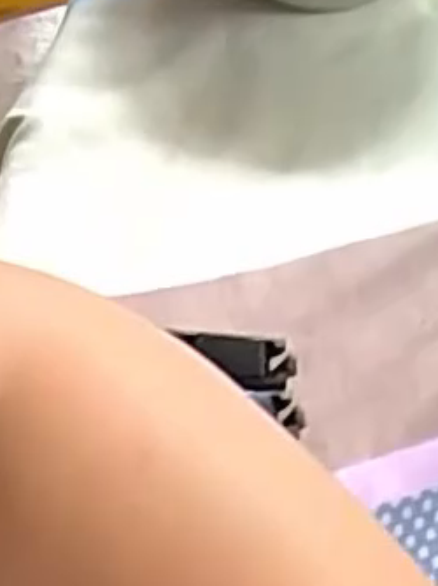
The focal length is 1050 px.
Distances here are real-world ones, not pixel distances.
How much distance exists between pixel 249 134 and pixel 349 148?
0.117 feet

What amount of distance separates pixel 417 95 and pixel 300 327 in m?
0.112

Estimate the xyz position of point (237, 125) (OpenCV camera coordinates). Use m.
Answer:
(0.007, -0.060, 0.373)

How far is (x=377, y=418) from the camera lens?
0.310 m

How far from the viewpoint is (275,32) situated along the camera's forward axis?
399 mm

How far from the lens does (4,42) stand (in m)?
1.509

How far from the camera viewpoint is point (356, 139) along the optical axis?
0.368m

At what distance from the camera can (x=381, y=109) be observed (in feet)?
1.228

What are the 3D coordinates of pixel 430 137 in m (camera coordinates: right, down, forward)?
(0.076, -0.056, 0.372)

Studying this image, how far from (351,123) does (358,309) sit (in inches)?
3.11

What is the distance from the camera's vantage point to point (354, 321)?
1.066 ft

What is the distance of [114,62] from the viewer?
0.386 m

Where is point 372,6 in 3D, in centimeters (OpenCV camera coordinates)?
(6.1, -11.3, 40.7)

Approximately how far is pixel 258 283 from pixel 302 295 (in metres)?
0.015

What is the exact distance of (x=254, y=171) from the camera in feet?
1.186

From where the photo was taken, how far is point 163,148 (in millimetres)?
365

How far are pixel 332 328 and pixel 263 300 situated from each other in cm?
2.3
